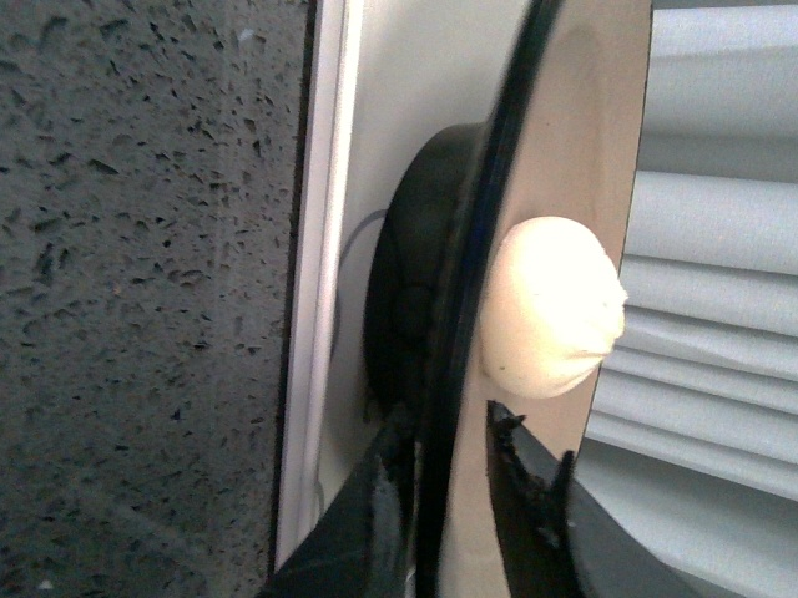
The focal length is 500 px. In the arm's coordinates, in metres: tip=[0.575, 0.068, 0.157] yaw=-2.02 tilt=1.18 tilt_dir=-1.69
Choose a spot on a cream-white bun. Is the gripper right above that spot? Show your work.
Cream-white bun: at (555, 295)
Going straight down, the gripper lands at: (316, 391)
Error right in the picture: about 0.052 m
Error up in the picture: about 0.016 m
Picture right, in the arm's axes = (cos(yaw), sin(yaw)) = (cos(-2.02), sin(-2.02)) = (-0.434, -0.901)
Picture up, in the arm's axes = (-sin(yaw), cos(yaw)) = (0.901, -0.434)
Move = error right * picture right + error up * picture up = 0.052 * (-0.434, -0.901) + 0.016 * (0.901, -0.434) = (-0.008, -0.054) m
Goal = tip + move = (0.575, 0.068) + (-0.008, -0.054) = (0.567, 0.014) m
Distance to move = sqrt((-0.008)^2 + (-0.054)^2) = 0.055 m
Lined up (within 0.02 m)? 0.055 >= 0.02, so no
